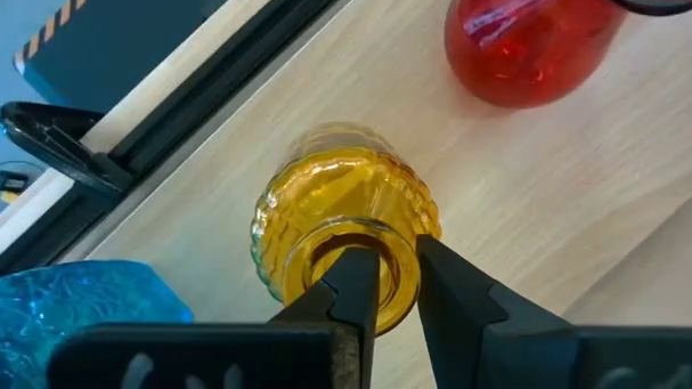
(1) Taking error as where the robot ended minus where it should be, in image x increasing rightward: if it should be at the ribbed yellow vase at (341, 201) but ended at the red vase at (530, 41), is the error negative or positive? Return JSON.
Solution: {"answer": "positive"}
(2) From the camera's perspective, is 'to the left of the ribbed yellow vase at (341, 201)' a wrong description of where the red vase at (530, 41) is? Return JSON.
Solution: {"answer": "yes"}
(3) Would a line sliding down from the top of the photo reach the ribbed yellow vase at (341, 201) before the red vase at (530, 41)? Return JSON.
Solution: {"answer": "no"}
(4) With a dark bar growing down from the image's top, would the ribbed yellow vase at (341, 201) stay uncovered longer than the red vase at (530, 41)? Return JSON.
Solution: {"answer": "yes"}
